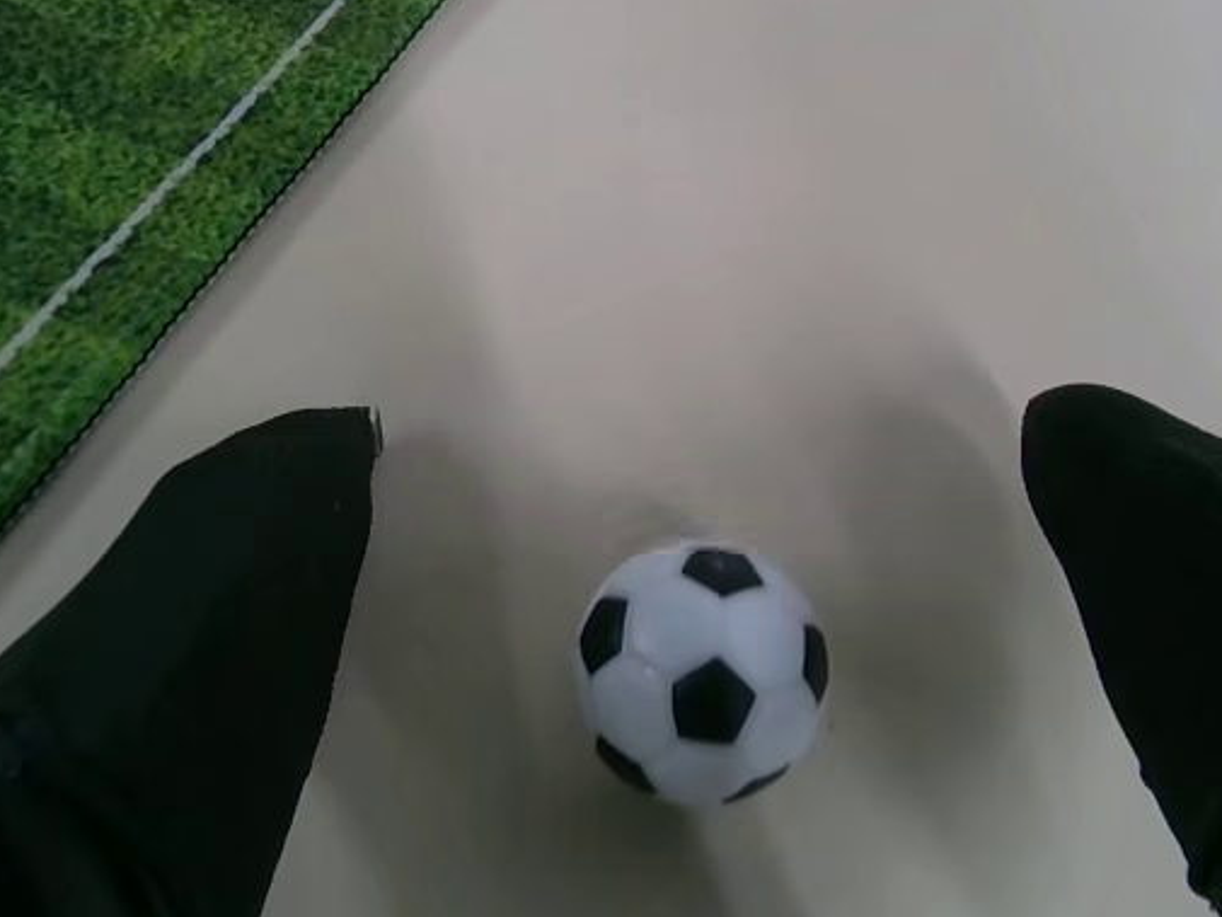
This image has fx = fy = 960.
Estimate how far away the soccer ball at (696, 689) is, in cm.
7.4
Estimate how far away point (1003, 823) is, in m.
0.088
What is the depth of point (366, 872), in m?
0.081
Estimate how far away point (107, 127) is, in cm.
11.6
